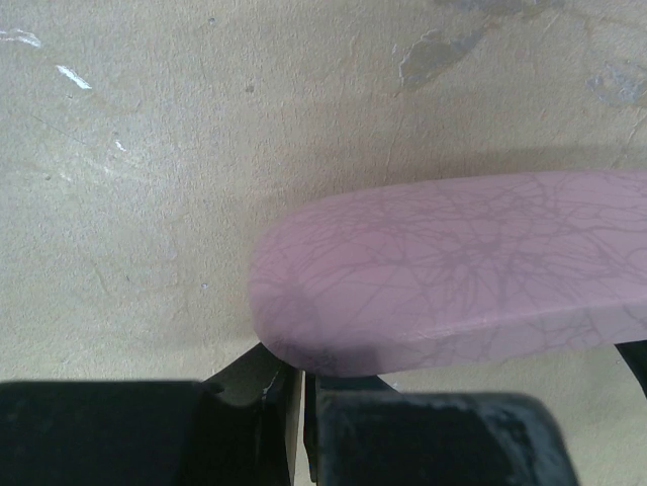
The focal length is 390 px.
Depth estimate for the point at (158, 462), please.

1.2 inches

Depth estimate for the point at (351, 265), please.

3.5 inches

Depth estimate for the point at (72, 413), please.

1.3 inches

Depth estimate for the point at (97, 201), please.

5.2 inches

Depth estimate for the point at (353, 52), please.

5.2 inches

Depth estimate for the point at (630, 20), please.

5.6 inches

